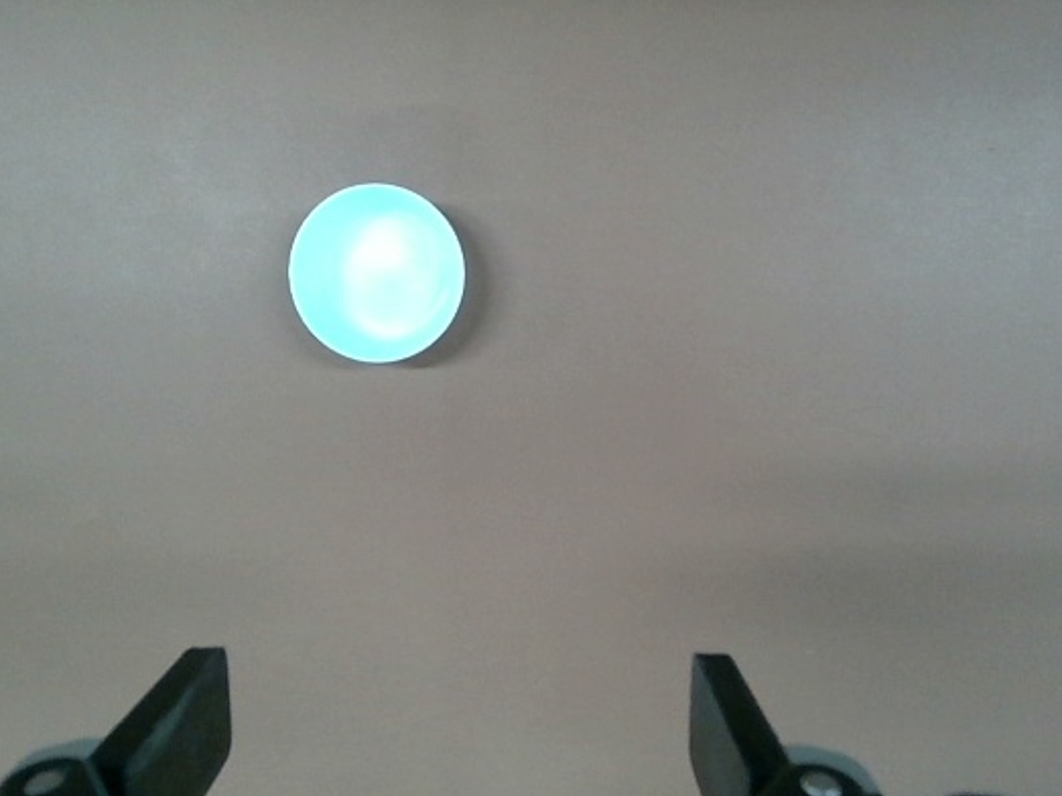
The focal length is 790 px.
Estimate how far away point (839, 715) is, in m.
0.594
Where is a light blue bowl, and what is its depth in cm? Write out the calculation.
Pixel: (376, 264)
Endpoints: (313, 210), (440, 336)
Size in the image = sqrt((440 - 313)^2 + (336 - 210)^2) = 179 px
True size ≈ 12.1 cm
Distance from the camera = focal length * true size / size in the image = 790 * 12.1 / 179 = 53.4 cm
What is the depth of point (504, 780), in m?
0.613
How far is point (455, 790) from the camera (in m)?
0.616
